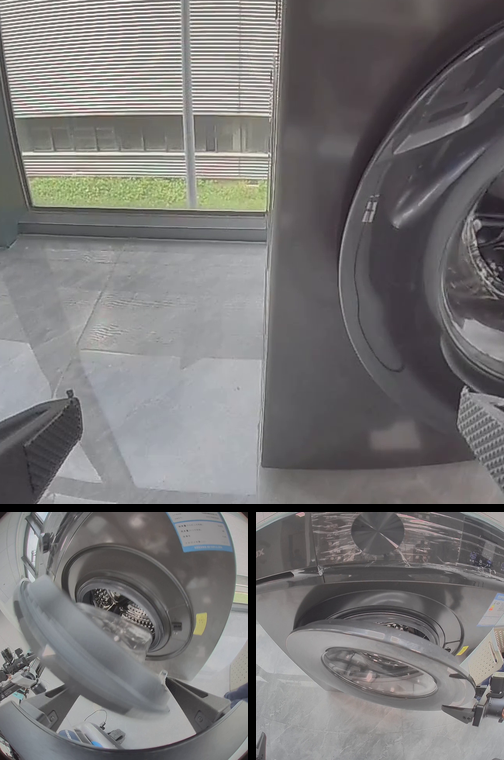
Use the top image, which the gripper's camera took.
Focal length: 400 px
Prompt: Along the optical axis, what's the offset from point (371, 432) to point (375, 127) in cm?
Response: -24.0

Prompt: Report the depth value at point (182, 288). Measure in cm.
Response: 100.7

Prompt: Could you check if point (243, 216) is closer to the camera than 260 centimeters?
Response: yes

